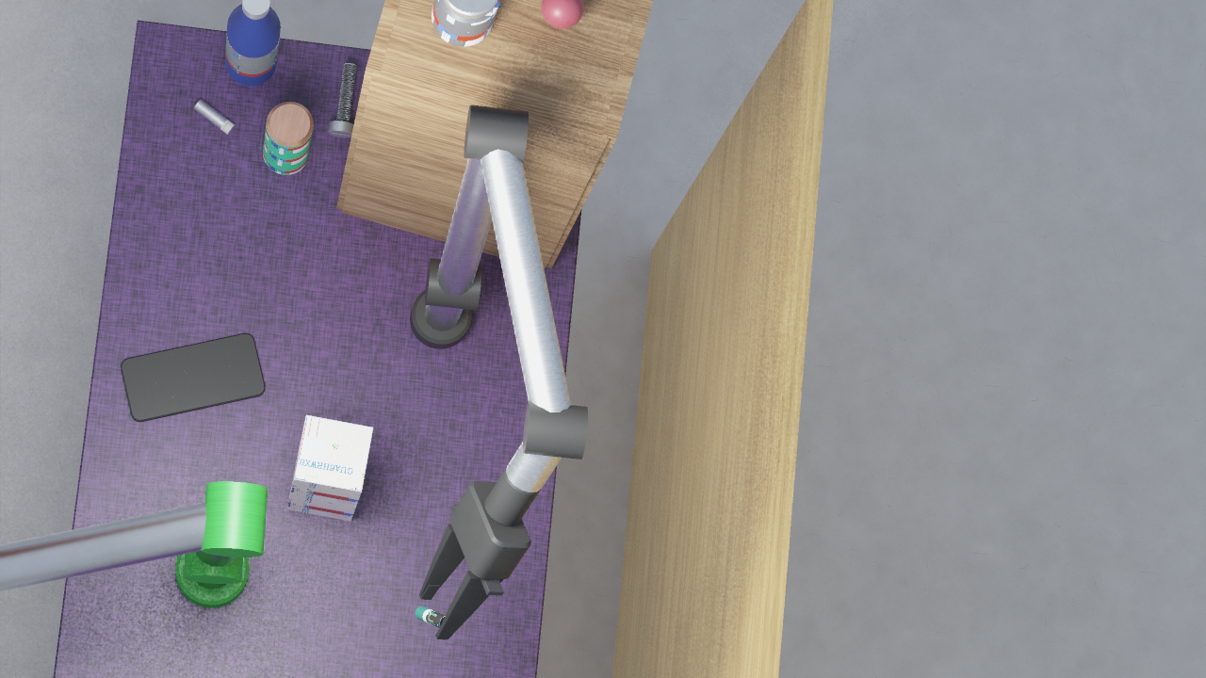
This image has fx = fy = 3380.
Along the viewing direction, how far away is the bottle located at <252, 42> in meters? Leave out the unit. 3.79
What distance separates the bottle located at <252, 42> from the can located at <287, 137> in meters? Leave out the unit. 0.11
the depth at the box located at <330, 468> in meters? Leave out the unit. 3.65
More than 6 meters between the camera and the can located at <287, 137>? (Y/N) N
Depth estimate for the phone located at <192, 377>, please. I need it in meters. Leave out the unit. 3.85
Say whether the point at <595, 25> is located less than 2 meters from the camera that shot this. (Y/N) N
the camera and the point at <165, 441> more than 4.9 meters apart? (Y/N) N
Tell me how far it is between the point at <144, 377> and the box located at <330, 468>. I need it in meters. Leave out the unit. 0.32
